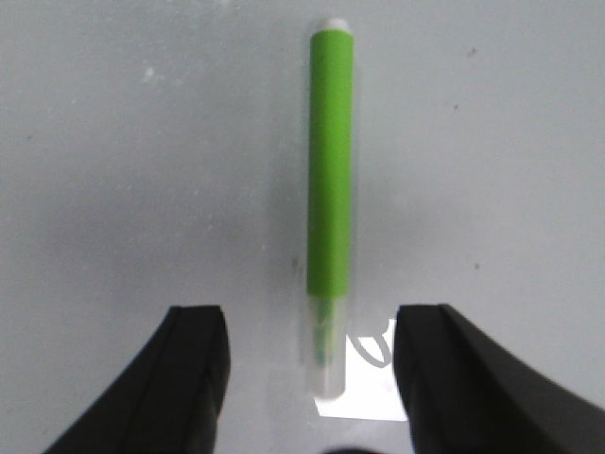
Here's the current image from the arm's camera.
- 3D dist the surface at 105,306 to the surface at 41,426 (centimetres): 5
- depth at the surface at 426,298 (centimetres): 19
- depth at the surface at 41,426 (centimetres): 18
- depth to the surface at 105,306 (centimetres): 18
- depth reading for the surface at 265,76 (centimetres): 19
- the surface at 326,189 distance from viewpoint (centimetres): 18
- camera-to-surface at 112,290 distance (centimetres): 18
- distance camera to the surface at 83,94 (centimetres): 18
